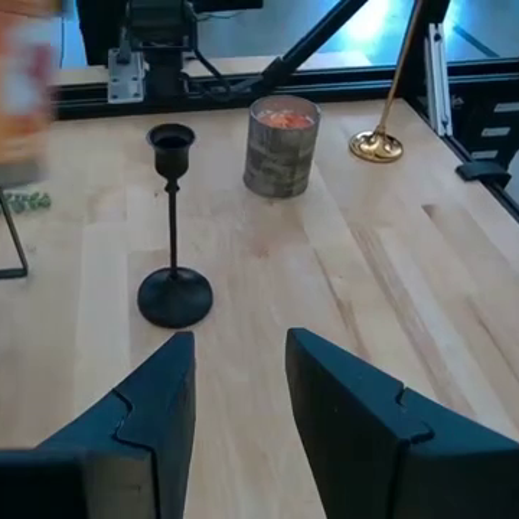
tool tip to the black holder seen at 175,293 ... 12.4 inches
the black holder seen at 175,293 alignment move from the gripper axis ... 1.1 inches to the left, 4.4 inches down
